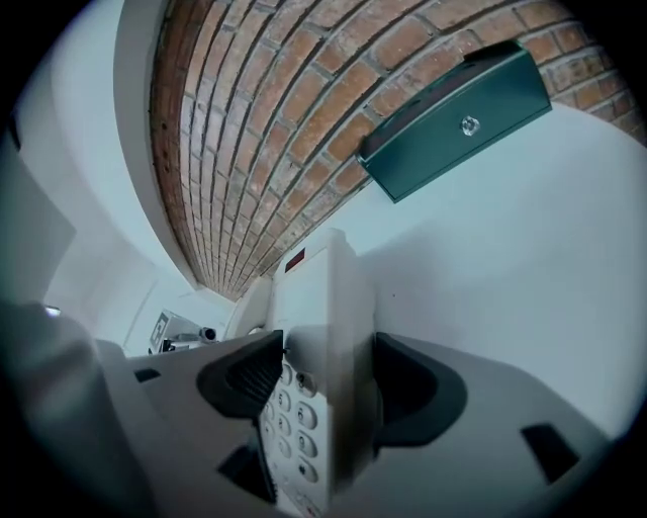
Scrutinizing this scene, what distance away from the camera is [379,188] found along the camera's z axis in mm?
256

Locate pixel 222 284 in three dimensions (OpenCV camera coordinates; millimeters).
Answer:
(-1155, 296, 1523)

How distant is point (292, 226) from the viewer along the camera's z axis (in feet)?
1.613

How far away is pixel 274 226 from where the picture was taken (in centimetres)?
51.5

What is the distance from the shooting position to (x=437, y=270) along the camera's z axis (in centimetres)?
10.2

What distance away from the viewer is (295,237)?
20.91 inches

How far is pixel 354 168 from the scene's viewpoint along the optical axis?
296mm

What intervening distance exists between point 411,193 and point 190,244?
132.7 centimetres

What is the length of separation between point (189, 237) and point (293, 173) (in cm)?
95.8

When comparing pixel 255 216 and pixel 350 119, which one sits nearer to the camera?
pixel 350 119

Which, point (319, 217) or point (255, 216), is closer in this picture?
point (319, 217)

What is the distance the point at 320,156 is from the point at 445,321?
34.7 centimetres

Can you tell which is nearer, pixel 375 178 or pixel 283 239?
pixel 375 178

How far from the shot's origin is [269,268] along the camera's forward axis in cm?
80.5

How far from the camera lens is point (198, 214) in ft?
1.922

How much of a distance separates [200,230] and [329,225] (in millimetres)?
760

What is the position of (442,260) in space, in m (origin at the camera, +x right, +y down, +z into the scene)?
(0.090, 0.002, 0.102)

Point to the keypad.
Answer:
(293, 415)

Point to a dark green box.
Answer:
(455,121)
